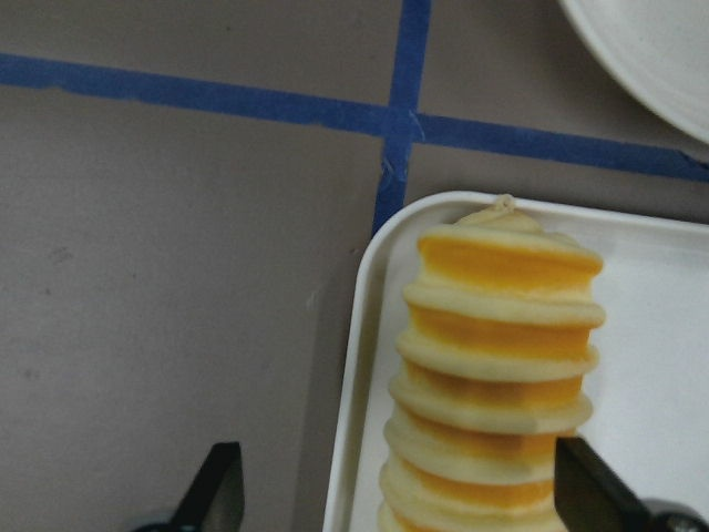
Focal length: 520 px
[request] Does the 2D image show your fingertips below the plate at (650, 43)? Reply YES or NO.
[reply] YES
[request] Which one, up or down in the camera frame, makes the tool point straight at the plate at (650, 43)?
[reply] up
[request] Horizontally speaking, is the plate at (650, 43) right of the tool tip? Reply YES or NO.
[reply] YES
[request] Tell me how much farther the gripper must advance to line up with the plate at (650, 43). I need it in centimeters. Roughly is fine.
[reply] 3
